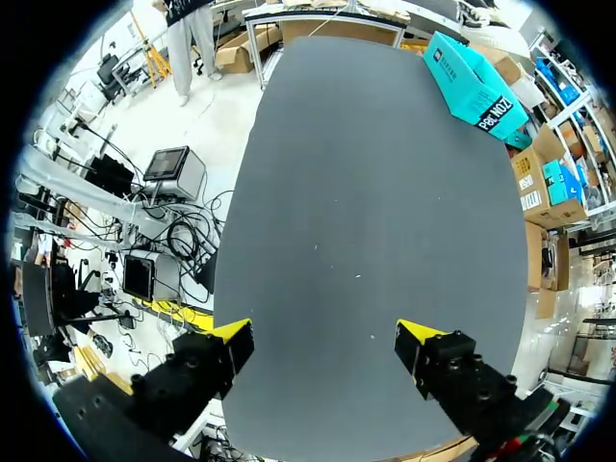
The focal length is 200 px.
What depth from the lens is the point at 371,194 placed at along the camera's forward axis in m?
0.314

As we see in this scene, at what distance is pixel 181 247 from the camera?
91.6 centimetres

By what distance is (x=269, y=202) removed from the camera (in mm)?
305

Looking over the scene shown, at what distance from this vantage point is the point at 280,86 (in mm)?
349

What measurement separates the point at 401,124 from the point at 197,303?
1.159 metres

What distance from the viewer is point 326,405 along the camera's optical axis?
25.9 centimetres

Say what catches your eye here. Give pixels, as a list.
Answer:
- shoebox [476, 87]

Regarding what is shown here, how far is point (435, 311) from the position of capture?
0.291 meters

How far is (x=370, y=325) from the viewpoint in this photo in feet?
0.931

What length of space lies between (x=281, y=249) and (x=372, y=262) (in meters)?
0.138

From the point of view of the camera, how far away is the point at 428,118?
0.354 meters

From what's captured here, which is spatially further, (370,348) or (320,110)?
(320,110)

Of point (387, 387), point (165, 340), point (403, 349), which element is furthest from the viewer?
point (165, 340)

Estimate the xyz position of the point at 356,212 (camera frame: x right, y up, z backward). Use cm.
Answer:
(5.4, 5.2, -30.9)

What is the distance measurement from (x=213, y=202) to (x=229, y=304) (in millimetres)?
883

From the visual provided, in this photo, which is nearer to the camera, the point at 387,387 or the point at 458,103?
the point at 387,387

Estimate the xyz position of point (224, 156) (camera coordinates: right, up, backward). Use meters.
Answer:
(-0.599, 0.553, -1.062)

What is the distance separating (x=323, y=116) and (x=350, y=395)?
502 millimetres
